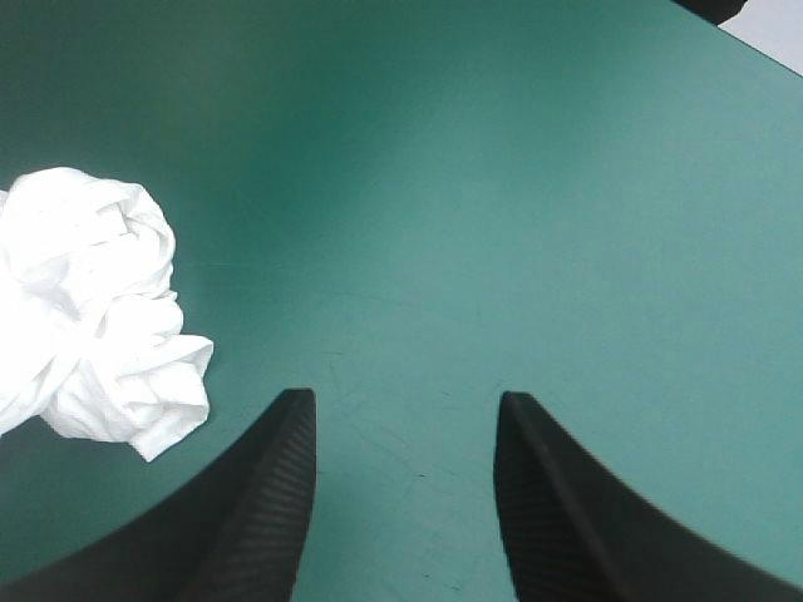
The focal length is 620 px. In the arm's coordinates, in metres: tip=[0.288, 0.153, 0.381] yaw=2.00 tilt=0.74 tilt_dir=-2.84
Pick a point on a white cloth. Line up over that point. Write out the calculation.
White cloth: pixel (95, 358)
Where the gripper would land: (344, 487)
Gap right in the image ≈ -0.161 m
Gap up in the image ≈ 0.075 m
Image right, in the arm's axes = (cos(yaw), sin(yaw)) = (cos(2.00), sin(2.00)) = (-0.416, 0.909)
Image up, in the arm's axes = (-sin(yaw), cos(yaw)) = (-0.909, -0.416)
Move = gap right × image right + gap up × image up = -0.161 × (-0.416, 0.909) + 0.075 × (-0.909, -0.416) = (-0.001, -0.178) m
Target = tip + move = (0.288, 0.153) + (-0.001, -0.178) = (0.287, -0.025) m
Length of the move = √((-0.001)² + (-0.178)²) = 0.178 m
Lined up already (within 0.02 m)? 0.178 ≥ 0.02, so no
